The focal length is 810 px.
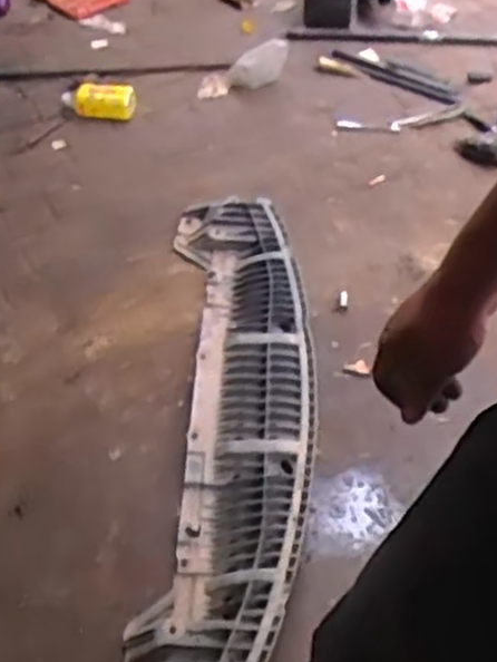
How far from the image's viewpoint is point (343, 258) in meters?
1.75

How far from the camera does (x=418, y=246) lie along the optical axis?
5.903ft

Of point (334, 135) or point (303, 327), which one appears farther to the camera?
point (334, 135)

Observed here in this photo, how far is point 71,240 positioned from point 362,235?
641mm

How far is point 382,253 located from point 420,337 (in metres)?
1.18

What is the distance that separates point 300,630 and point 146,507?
1.081 feet

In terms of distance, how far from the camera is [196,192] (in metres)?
1.84

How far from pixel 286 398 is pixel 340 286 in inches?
12.15

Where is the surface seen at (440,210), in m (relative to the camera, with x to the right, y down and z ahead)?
(0.452, -0.285, 1.885)

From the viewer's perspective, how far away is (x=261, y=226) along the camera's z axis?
175.6 cm

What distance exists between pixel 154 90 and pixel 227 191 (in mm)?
383

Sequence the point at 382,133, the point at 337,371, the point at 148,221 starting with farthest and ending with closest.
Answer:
the point at 382,133 > the point at 148,221 > the point at 337,371

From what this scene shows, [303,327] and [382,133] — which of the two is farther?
[382,133]

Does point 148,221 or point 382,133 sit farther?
point 382,133

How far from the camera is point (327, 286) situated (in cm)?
170.4

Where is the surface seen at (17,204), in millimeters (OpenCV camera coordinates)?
(-515, -283, 1796)

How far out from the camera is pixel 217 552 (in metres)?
1.35

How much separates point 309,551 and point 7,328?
72.6 cm

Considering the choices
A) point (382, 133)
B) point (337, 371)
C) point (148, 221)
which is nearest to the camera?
point (337, 371)

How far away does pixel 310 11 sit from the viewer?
220.4cm

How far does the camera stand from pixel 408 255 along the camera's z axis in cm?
177.6

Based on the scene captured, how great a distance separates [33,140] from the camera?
1871 mm

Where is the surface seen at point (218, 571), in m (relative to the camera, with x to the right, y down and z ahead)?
(-0.046, 0.378, 1.338)
